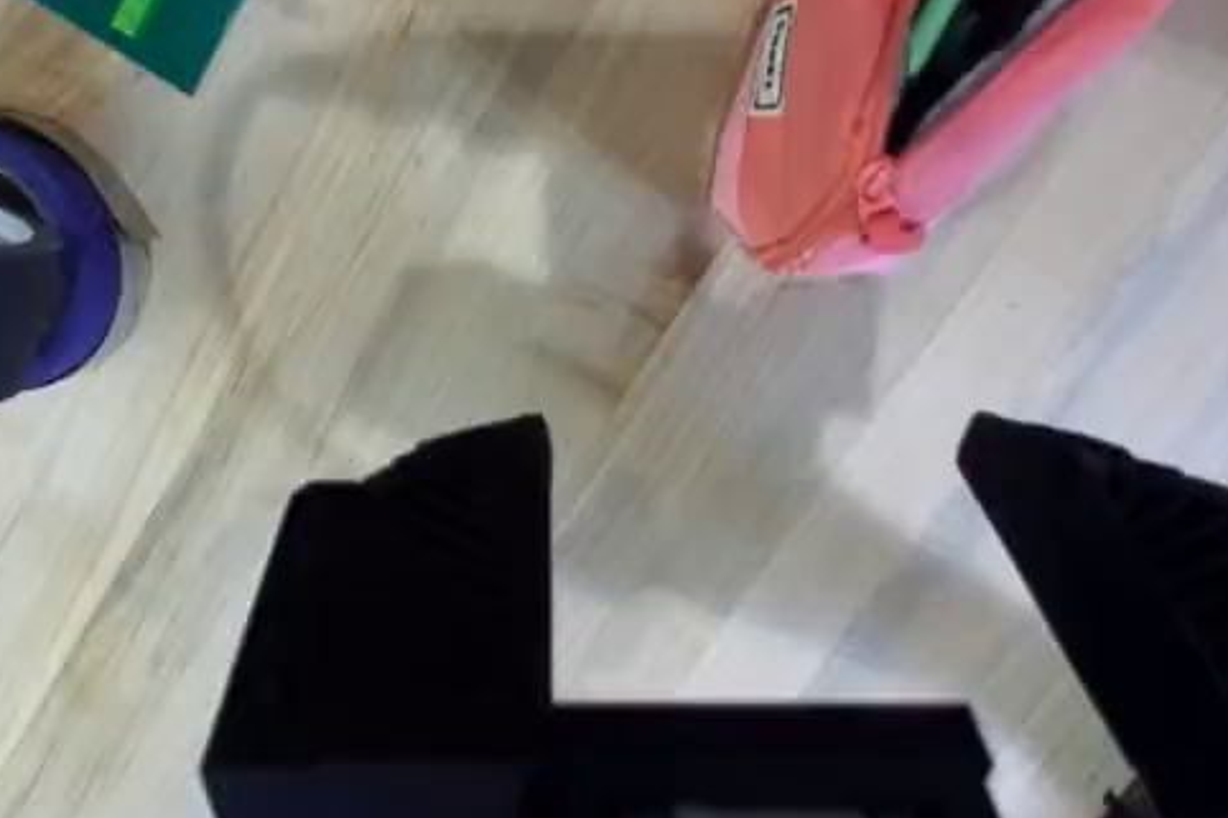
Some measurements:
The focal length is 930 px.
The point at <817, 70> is 7 cm above the table.
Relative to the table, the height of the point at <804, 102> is 6 cm.
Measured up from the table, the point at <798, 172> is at 6 cm.
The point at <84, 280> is 5 cm above the table.
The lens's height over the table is 37 cm.
